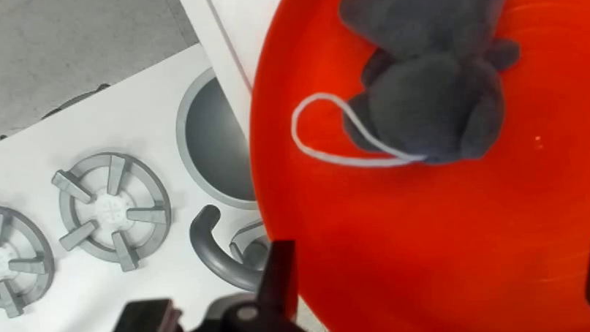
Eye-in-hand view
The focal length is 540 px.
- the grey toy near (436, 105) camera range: 136 mm.
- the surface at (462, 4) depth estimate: 138 mm.
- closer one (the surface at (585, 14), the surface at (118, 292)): The surface at (585, 14).
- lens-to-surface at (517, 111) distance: 173 mm.
